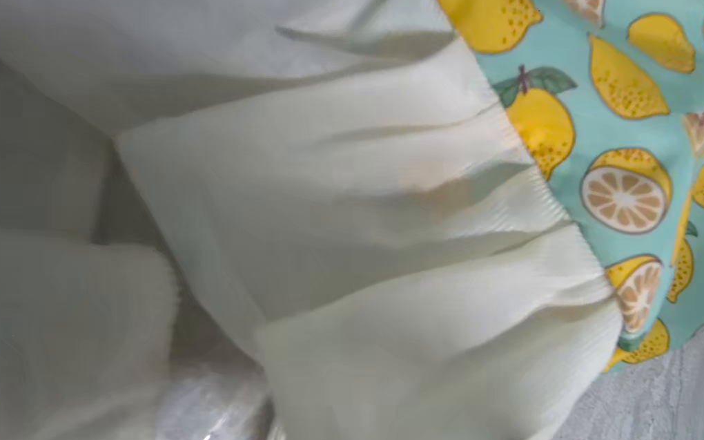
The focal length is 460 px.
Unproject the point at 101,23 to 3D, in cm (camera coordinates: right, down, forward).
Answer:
(-5.5, -4.1, 11.7)

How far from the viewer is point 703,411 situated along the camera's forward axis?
0.282m

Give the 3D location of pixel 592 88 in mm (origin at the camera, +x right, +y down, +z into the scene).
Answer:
(72, -37, 132)

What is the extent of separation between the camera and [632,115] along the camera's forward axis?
133 millimetres

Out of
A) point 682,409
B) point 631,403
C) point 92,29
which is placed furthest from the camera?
point 682,409

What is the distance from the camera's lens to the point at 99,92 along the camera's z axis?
12.0 cm

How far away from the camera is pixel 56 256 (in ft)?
0.355

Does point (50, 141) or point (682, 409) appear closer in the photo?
point (50, 141)

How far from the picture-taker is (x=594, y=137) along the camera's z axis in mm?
133

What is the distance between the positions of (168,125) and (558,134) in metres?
0.105

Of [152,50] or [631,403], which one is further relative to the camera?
[631,403]

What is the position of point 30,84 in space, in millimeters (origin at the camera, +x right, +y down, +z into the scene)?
(-70, -28, 115)

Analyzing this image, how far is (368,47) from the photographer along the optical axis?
0.128 meters

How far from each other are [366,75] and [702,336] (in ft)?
0.972

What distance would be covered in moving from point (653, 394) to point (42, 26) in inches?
12.27

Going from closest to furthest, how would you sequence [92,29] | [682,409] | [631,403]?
[92,29], [631,403], [682,409]

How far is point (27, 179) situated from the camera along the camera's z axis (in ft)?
0.379

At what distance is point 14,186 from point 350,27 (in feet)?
0.280

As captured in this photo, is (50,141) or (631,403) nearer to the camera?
(50,141)

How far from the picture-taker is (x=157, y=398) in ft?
0.413

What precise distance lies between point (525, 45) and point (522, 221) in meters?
0.048

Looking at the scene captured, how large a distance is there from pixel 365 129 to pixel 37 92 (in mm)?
74

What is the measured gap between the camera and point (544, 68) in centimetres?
13.2
